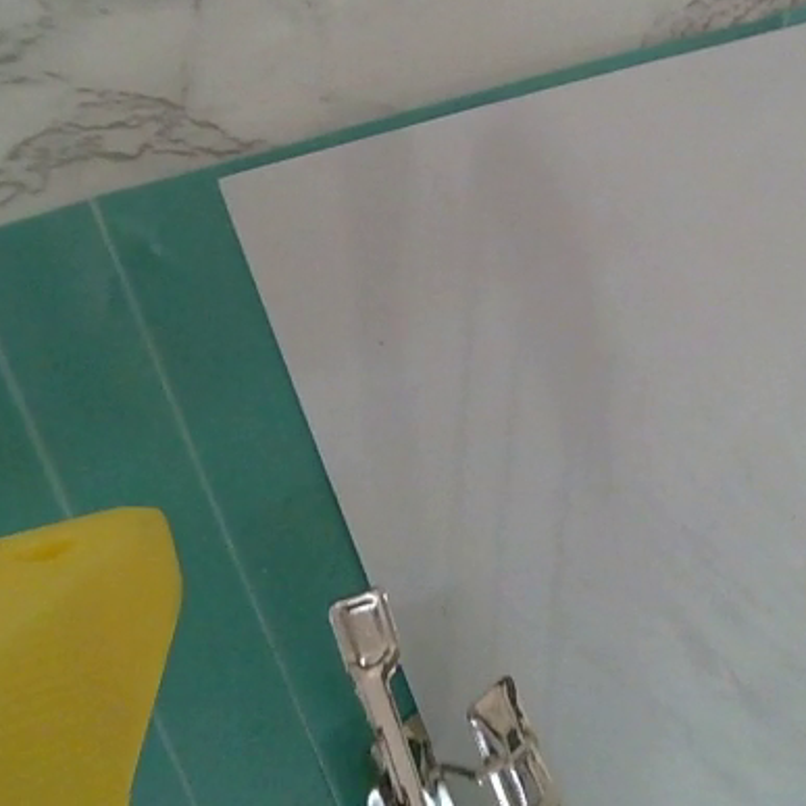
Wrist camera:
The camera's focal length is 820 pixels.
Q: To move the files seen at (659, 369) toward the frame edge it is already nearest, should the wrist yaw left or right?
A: left
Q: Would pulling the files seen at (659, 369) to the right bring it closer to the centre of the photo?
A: no
